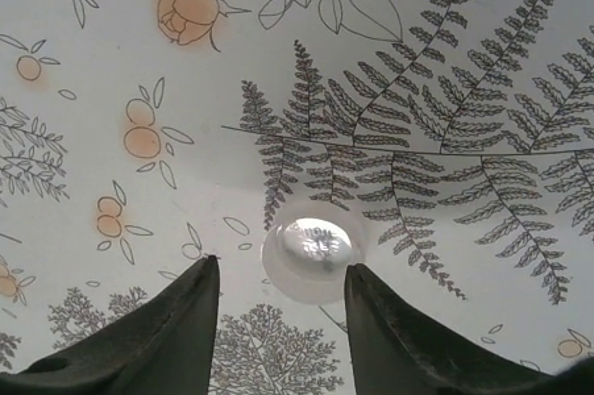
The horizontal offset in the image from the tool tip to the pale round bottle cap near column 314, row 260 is 1.1cm right.
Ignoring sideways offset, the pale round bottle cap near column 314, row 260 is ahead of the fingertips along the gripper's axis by 1.8cm.
